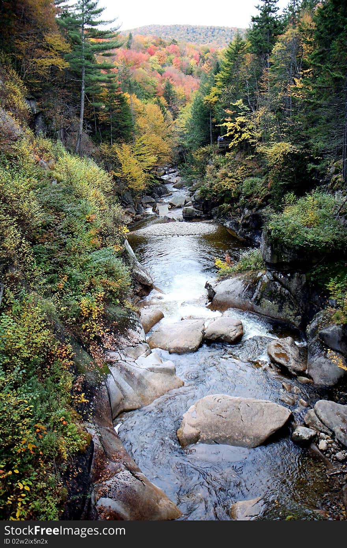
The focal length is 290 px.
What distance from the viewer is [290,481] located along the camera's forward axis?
6109 millimetres

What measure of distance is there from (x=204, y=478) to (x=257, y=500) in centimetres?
113

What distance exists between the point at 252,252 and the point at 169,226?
41.0 ft

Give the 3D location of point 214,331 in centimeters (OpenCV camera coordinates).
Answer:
(160, 226, 1124)

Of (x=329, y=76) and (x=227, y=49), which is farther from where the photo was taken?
(x=227, y=49)

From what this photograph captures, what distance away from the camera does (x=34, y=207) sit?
9.80 metres

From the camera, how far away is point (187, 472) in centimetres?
640

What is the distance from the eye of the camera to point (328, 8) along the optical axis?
13125 millimetres

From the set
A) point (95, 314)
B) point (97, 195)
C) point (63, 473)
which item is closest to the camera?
point (63, 473)

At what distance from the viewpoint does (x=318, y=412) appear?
7.21 metres

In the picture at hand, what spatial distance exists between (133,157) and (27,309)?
28053 mm

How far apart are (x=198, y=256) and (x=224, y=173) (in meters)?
13.0

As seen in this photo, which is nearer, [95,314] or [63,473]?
[63,473]

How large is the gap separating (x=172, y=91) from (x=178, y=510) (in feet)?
242

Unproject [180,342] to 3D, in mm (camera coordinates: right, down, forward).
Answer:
(277, 2580, 10891)

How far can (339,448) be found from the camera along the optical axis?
6512 mm

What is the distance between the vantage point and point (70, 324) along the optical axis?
8.24 m

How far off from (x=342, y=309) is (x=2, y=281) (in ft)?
31.6

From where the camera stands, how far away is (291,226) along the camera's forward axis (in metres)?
11.8

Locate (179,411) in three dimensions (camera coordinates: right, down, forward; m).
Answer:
(0.16, 3.85, 8.05)

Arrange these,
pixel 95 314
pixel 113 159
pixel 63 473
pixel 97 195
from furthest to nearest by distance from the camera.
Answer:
1. pixel 113 159
2. pixel 97 195
3. pixel 95 314
4. pixel 63 473

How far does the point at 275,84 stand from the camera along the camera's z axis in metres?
23.4

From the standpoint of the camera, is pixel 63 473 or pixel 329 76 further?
pixel 329 76
